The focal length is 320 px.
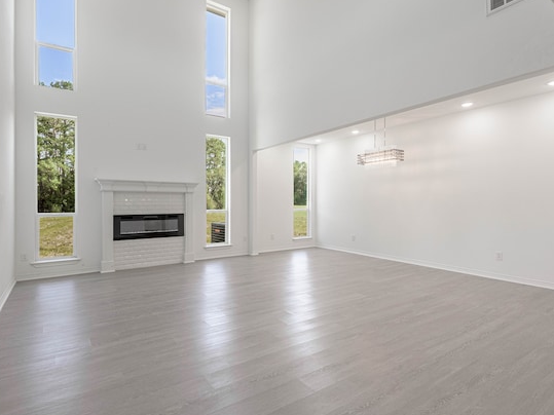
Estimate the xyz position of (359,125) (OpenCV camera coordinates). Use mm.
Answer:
(1629, -1630, 6426)

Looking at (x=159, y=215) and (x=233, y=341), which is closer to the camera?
(x=233, y=341)

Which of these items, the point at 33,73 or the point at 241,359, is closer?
the point at 241,359

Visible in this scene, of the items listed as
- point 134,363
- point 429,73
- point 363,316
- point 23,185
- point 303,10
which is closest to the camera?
point 134,363

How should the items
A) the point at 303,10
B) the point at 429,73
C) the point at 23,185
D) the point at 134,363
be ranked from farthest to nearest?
the point at 303,10 > the point at 23,185 > the point at 429,73 > the point at 134,363

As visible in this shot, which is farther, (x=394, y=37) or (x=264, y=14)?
(x=264, y=14)

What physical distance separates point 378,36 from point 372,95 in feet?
2.70

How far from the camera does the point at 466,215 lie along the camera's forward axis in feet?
18.2

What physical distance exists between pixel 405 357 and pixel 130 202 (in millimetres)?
5159

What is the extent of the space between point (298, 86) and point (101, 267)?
4.87m

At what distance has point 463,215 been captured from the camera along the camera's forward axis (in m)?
5.60

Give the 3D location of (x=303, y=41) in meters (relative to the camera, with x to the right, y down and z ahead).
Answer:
(0.49, -3.12, 6.00)

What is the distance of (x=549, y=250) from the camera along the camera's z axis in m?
4.62

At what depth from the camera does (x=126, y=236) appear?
574 centimetres

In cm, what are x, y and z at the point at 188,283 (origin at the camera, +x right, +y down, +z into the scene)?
(-133, 113, 475)

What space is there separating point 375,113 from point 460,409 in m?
3.71

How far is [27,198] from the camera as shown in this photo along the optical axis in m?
4.93

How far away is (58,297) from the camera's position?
3957 mm

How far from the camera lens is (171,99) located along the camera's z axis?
637 cm

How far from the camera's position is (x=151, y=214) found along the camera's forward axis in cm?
607

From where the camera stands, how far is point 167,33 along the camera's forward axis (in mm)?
6339

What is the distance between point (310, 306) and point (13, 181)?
15.6 feet

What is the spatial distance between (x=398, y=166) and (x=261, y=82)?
348 centimetres
